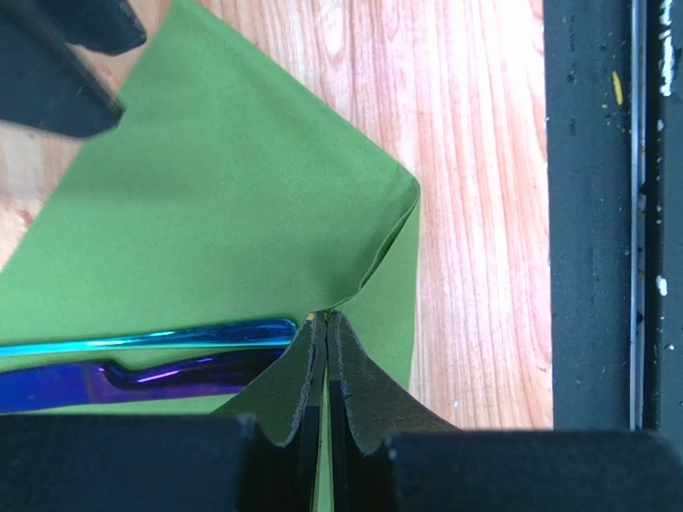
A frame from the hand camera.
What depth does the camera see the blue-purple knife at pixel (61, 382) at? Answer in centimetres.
I'd estimate 20.8 centimetres.

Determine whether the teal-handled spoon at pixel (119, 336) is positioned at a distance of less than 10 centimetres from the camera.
no

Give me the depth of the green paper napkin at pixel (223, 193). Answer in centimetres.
Looks like 19.4 centimetres.

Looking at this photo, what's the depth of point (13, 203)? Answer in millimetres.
It's 201 millimetres away.

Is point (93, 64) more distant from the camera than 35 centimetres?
no

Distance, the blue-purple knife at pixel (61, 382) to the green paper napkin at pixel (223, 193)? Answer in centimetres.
10.8 centimetres or so.

